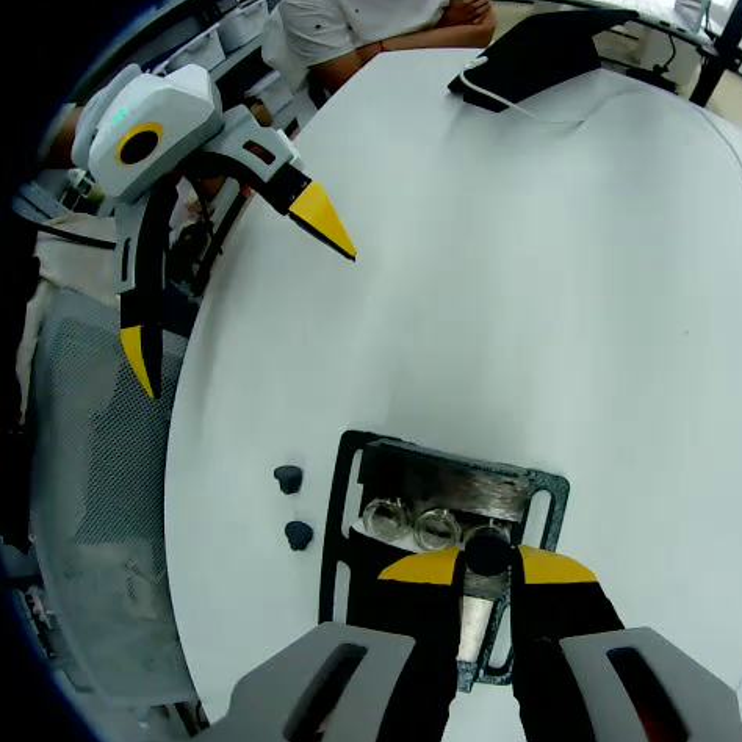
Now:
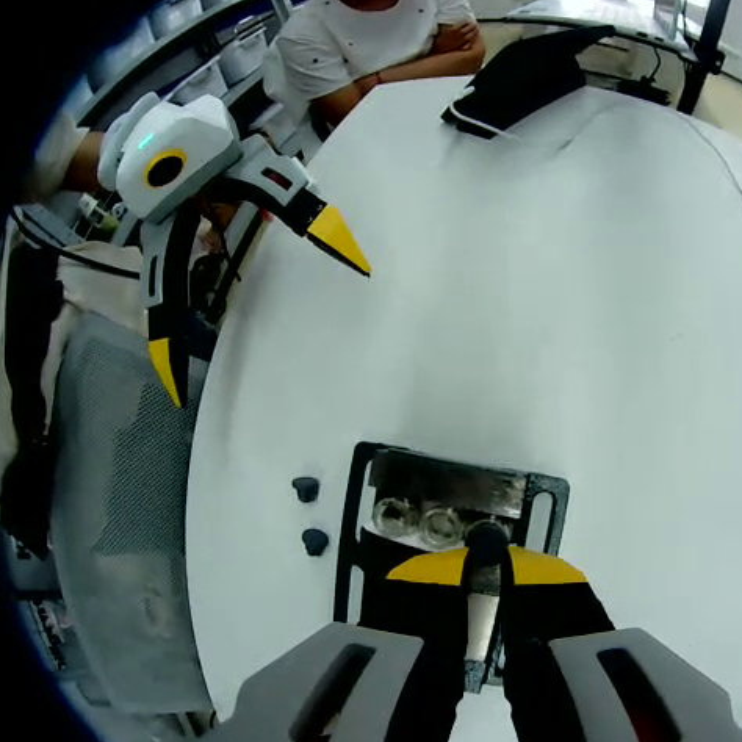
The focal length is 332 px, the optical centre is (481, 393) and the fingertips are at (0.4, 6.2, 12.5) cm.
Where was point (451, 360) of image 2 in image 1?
[444, 348]
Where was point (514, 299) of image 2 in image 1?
[512, 285]
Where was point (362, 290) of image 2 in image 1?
[347, 273]
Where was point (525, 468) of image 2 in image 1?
[523, 465]
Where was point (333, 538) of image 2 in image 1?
[317, 531]
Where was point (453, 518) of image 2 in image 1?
[449, 521]
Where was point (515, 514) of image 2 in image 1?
[515, 516]
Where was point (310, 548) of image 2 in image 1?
[293, 542]
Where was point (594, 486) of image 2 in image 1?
[590, 483]
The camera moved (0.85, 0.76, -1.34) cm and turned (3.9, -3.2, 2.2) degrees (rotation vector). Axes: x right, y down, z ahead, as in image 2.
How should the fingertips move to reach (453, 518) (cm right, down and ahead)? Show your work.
Match in image 1: (449, 521)
Lens distortion: small
Without the rotation = (449, 521) rotated by (-3.9, 3.2, -2.2) degrees = (472, 548)
Parallax in y = 548 - 518 = 30 px
Pixels from centre = 548 - 393 = 155 px
Depth = (focal length * move down - pixels from centre * move ahead) / parallax = (332 * 0.76 - 155 * (-1.34)) / 30 = (252.32 - (-207.7)) / 30 = 460.02 / 30 = 15.3 cm
Right of the camera: about -1.4 cm
Down from the camera: about 6.1 cm
Offset = (right, down, depth) - fingertips = (-1.4, 6.1, 15.3) - (0.4, 6.2, 12.5) = (-1.8, -0.1, 2.8) cm
Between the fingers? no
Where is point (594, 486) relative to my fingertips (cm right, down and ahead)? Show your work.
Match in image 1: (590, 483)
Lens distortion: small
Without the rotation = (590, 483) rotated by (-3.9, 3.2, -2.2) degrees = (618, 505)
Parallax in x = 618 - 594 = 24 px
Pixels from centre = 618 - 481 = 137 px
Depth = (focal length * move right - pixels from centre * move ahead) / parallax = (332 * 0.85 - 137 * (-1.34)) / 24 = (282.2 - (-183.58)) / 24 = 465.78 / 24 = 19.4 cm
Right of the camera: about 7.1 cm
Down from the camera: about 5.8 cm
Offset = (right, down, depth) - fingertips = (7.1, 5.8, 19.4) - (0.4, 6.2, 12.5) = (6.7, -0.4, 6.9) cm
Between the fingers? no
